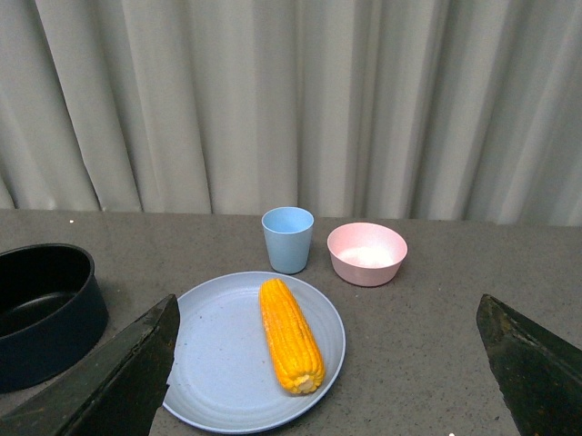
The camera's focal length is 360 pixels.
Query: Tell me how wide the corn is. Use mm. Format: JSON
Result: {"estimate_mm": 50}
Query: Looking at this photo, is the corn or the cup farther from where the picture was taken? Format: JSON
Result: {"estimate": "cup"}
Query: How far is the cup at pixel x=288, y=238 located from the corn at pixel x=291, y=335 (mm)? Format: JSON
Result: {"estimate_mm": 159}
